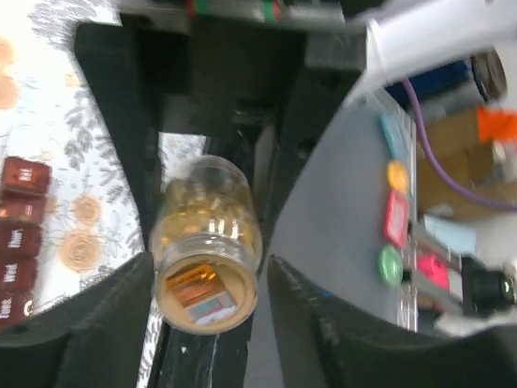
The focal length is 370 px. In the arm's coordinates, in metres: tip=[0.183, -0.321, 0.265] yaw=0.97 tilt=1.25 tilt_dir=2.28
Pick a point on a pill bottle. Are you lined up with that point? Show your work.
Pill bottle: pixel (205, 237)
Where the gripper would land if lowered vertically: (210, 262)
Gap right in the image: about -0.012 m
Gap up in the image: about 0.007 m
Image right, in the arm's axes = (cos(yaw), sin(yaw)) = (cos(0.97), sin(0.97)) = (0.565, 0.825)
Image up, in the arm's axes = (-sin(yaw), cos(yaw)) = (-0.825, 0.565)
Move = gap right * image right + gap up * image up = -0.012 * (0.565, 0.825) + 0.007 * (-0.825, 0.565) = (-0.013, -0.006) m
Goal = tip + move = (0.183, -0.321) + (-0.013, -0.006) = (0.170, -0.327) m
Distance to move = sqrt((-0.013)^2 + (-0.006)^2) = 0.014 m
Lined up (within 0.02 m)? 0.014 < 0.02, so yes
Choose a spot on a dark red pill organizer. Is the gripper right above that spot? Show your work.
Dark red pill organizer: pixel (16, 205)
Where the gripper would land if lowered vertically: (210, 262)
Gap right in the image: about -0.042 m
Gap up in the image: about 0.073 m
Image right, in the arm's axes = (cos(yaw), sin(yaw)) = (cos(0.97), sin(0.97)) = (0.565, 0.825)
Image up, in the arm's axes = (-sin(yaw), cos(yaw)) = (-0.825, 0.565)
Move = gap right * image right + gap up * image up = -0.042 * (0.565, 0.825) + 0.073 * (-0.825, 0.565) = (-0.084, 0.007) m
Goal = tip + move = (0.183, -0.321) + (-0.084, 0.007) = (0.099, -0.314) m
Distance to move = sqrt((-0.084)^2 + 0.007^2) = 0.084 m
Lined up (within 0.02 m)? 0.084 >= 0.02, so no
